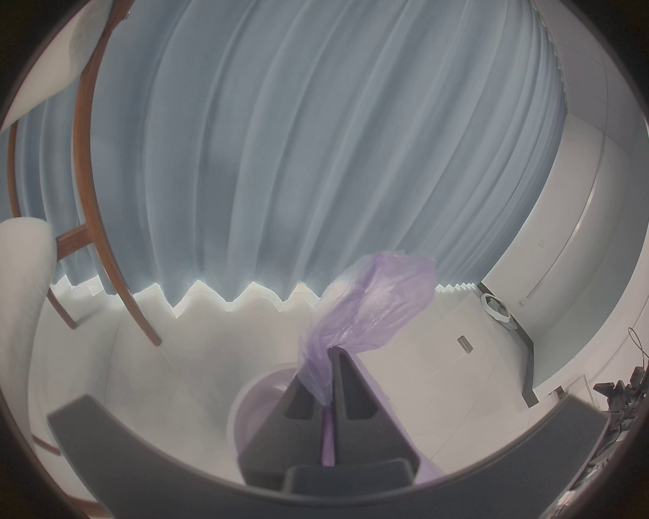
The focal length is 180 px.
Say which is nearer to the lens: point 380,141 or point 256,289.
Answer:
point 380,141
Say which is nearer to the lens: point 366,181 or point 207,139.
Answer:
point 207,139
Say which is nearer to the lens: point 289,344 or point 258,172.
Answer:
point 258,172
At what distance from the camera does point 232,335 appear in centimeters?
Answer:
That's 49.1 centimeters.
